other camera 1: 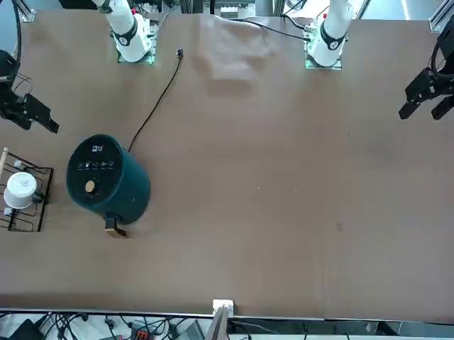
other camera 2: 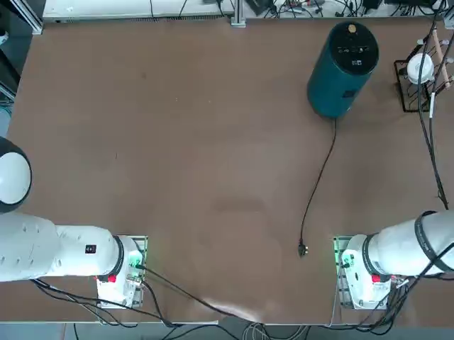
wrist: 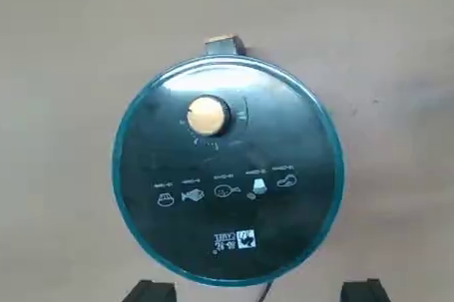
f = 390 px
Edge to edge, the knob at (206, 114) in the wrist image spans 0.033 metres.
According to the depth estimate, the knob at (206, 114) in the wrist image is 0.319 metres from the camera.
